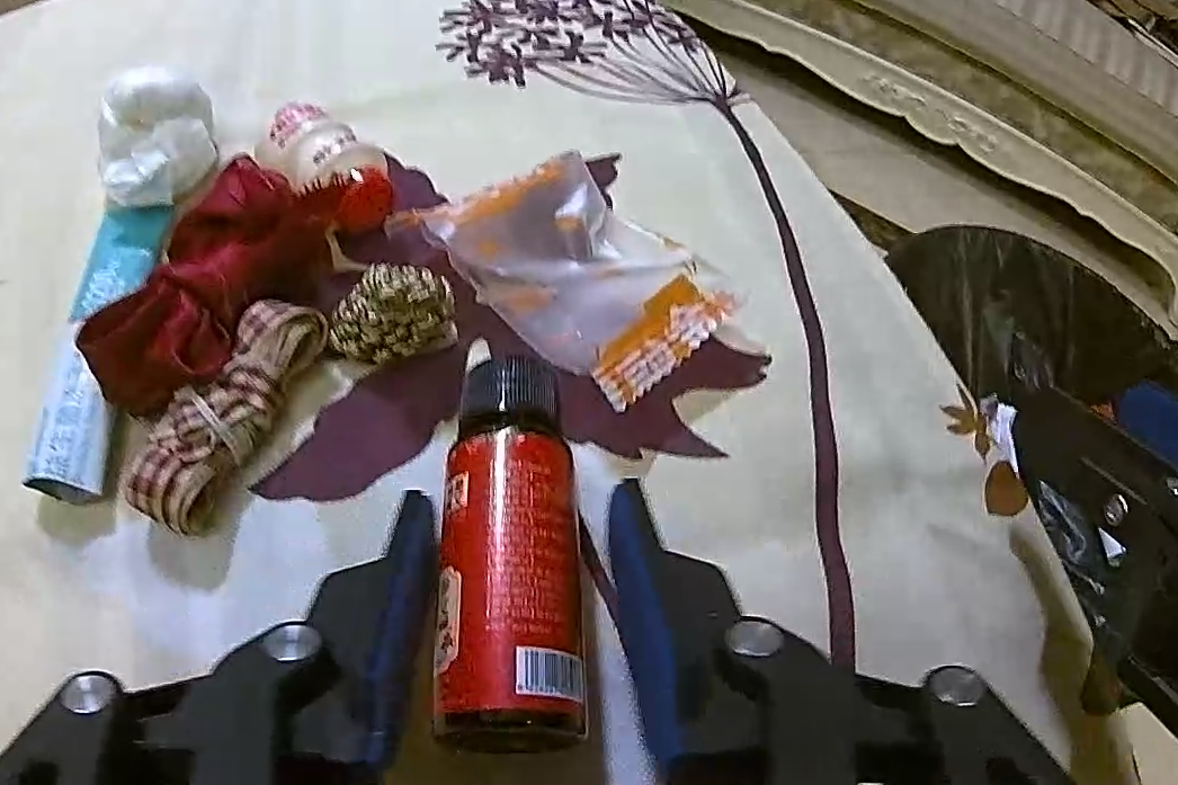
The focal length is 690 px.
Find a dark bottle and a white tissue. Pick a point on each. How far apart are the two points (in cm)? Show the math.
Dark bottle: at (508, 587), depth ≈ 9.8 cm
White tissue: at (158, 144), depth ≈ 16.4 cm
Gap in the image plane ≈ 13.2 cm
Depth gap = 16.4 - 9.8 = 6.6 cm
Total distance = √(gap in the image plane² + depth gap²) = √(13.2² + 6.6²) = 14.8 cm
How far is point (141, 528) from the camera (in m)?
0.12
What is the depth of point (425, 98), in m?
0.22
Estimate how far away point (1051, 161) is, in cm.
111.7
